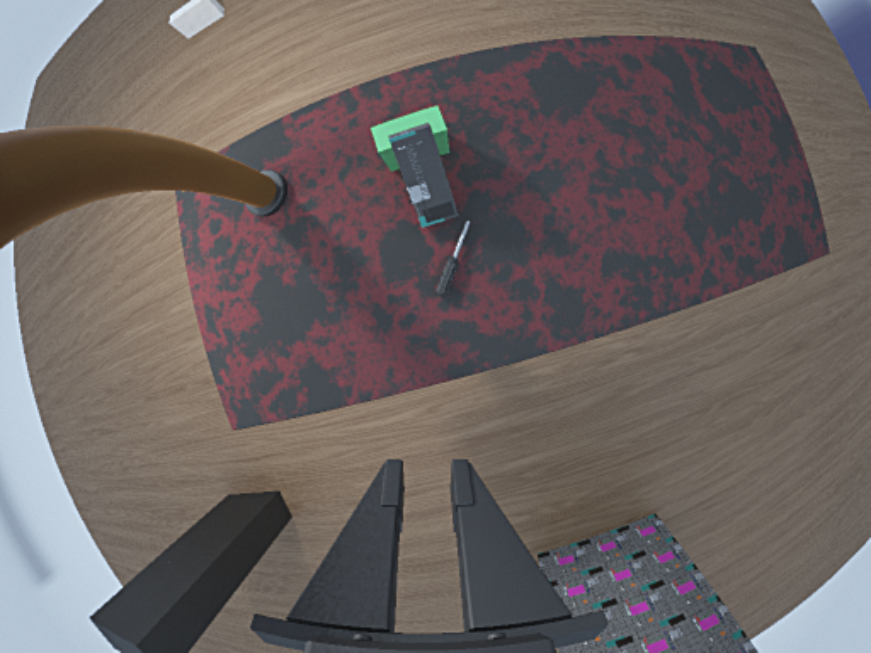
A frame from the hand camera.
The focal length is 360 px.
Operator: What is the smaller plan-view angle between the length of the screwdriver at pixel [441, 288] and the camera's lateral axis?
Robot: 69°
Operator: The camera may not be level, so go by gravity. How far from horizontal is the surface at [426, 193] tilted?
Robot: 42°
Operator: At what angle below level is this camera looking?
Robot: 83°
